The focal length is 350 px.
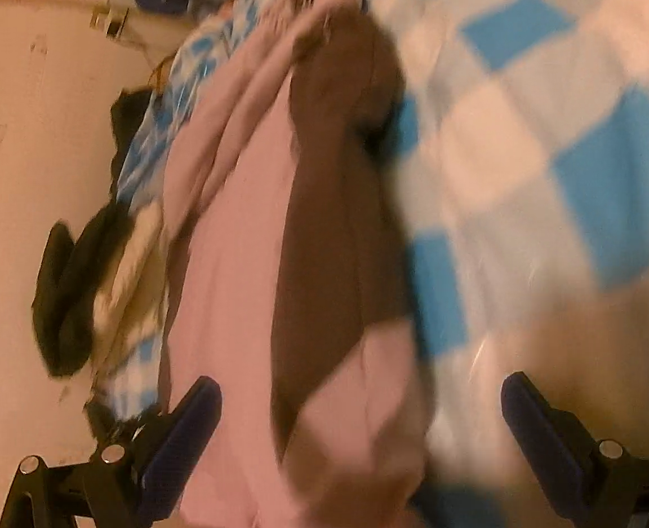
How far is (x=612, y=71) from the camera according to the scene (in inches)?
2.96

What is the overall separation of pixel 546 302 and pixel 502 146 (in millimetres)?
69

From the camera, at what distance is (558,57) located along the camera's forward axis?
102mm

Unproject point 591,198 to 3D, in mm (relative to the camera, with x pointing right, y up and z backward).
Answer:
(91, 24, -93)

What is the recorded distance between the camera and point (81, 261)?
59.3cm

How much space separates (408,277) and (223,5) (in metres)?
1.12

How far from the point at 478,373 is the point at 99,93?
159.0cm

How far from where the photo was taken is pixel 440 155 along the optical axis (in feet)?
0.53

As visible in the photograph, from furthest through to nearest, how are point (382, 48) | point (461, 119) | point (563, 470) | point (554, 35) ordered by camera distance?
point (382, 48) > point (461, 119) > point (554, 35) > point (563, 470)

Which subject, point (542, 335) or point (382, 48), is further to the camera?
point (382, 48)

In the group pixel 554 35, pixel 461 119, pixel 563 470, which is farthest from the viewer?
pixel 461 119

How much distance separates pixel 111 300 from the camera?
580 millimetres

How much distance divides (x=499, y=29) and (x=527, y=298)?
0.448ft

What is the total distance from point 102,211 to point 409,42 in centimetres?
81.9

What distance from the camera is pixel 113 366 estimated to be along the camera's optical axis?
2.189ft

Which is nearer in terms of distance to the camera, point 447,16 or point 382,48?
point 447,16

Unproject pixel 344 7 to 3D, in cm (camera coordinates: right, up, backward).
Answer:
(1.0, 22.2, -24.0)

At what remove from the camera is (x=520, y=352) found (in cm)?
11.1

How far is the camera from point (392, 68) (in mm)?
209

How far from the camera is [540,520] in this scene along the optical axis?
0.277 ft

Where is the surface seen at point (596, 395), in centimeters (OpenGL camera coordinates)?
(8.8, -4.2, -8.2)

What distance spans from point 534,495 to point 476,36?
0.719 feet
